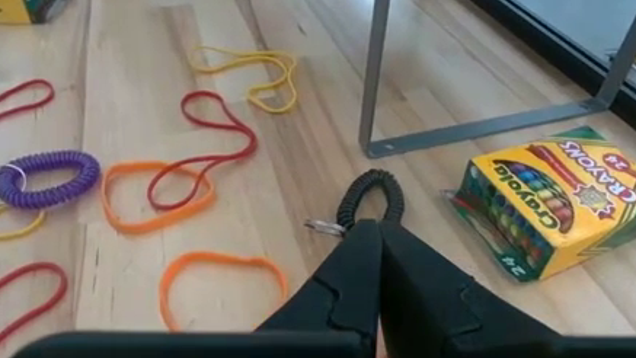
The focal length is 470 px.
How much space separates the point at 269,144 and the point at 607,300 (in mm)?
216

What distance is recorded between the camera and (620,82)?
0.347 m

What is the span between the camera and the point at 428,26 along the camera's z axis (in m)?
0.455

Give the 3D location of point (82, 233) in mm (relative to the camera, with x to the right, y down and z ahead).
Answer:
(-126, 29, 260)

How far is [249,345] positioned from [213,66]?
0.376m

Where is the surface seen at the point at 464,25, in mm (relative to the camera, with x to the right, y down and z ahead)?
(148, -154, 461)

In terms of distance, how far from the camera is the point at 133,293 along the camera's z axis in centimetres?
23.4

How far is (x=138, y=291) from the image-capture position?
235 millimetres

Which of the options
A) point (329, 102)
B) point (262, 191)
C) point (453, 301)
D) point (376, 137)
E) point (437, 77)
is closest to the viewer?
point (453, 301)

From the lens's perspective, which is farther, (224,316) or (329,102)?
(329,102)

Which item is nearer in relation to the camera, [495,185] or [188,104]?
[495,185]

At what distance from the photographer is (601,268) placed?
0.253m

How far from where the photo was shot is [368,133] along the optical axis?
0.297 meters

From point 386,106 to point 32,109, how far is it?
25.2 cm

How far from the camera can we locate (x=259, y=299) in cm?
23.4

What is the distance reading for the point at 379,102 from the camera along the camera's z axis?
0.358 metres

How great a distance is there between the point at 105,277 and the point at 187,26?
0.269 meters

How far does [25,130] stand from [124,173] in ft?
0.284

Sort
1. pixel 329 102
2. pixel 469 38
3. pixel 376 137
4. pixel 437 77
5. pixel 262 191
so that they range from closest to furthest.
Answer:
pixel 262 191 → pixel 376 137 → pixel 329 102 → pixel 437 77 → pixel 469 38

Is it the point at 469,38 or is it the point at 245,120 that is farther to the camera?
the point at 469,38

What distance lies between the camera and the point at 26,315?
22.4 centimetres

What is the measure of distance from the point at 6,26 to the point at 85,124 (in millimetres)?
177

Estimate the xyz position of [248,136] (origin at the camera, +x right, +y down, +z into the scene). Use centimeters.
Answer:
(-4.7, -2.9, 32.3)
